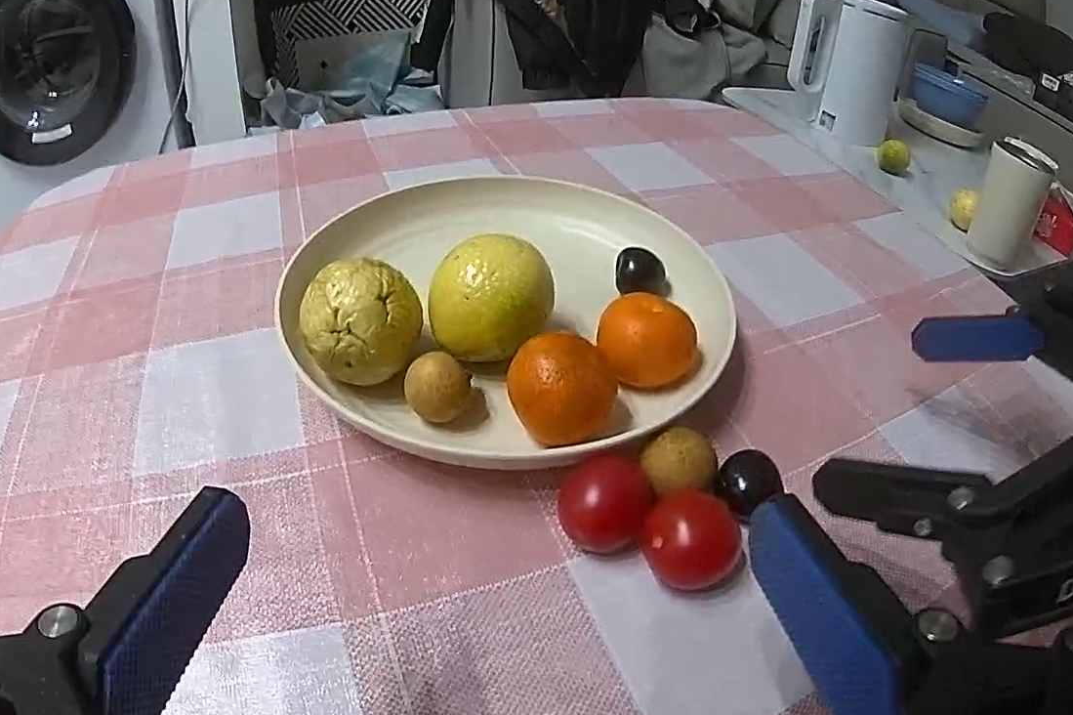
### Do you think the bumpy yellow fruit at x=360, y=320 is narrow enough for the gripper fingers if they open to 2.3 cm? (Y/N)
N

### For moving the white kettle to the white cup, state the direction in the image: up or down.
Down

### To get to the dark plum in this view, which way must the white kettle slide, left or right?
Left

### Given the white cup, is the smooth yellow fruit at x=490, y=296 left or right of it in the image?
Left

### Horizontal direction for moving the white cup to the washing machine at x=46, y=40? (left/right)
Left

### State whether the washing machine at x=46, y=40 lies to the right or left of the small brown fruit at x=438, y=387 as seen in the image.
Left

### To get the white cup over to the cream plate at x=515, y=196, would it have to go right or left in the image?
Left

